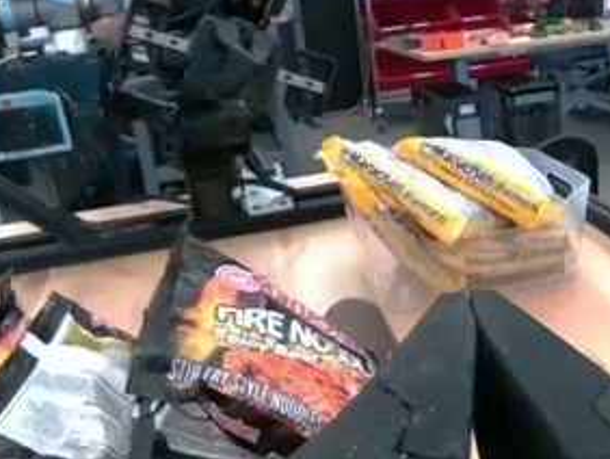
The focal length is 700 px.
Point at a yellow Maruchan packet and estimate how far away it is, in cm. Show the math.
Pixel: (485, 169)
Opposite edges: (432, 139), (557, 211)
Span in pixels = sqrt((557 - 432)^2 + (211 - 139)^2) = 144 px
Physical span ≈ 11.6 cm
Distance = focal length * physical span / span in pixels = 700 * 11.6 / 144 = 56.4 cm
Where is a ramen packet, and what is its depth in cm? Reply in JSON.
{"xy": [29, 403], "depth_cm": 28.7}
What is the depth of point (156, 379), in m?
0.27
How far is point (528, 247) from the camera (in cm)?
55.9
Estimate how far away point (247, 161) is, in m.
0.84
